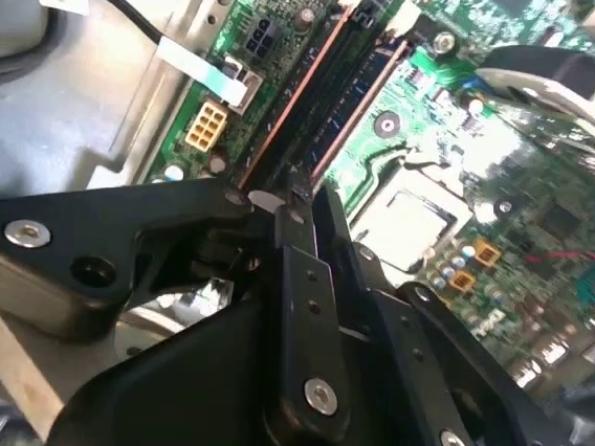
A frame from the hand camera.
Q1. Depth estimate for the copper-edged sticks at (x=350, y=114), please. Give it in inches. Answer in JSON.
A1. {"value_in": 6.0}

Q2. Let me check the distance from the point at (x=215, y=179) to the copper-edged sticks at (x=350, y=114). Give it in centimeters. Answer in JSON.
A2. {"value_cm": 6.1}

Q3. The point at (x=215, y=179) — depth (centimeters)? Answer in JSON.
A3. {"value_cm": 11.7}

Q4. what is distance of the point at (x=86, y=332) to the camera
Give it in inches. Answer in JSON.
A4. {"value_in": 2.6}

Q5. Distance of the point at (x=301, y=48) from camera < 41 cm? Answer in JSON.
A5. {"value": true}

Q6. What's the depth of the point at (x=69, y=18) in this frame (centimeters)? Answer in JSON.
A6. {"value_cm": 17.1}

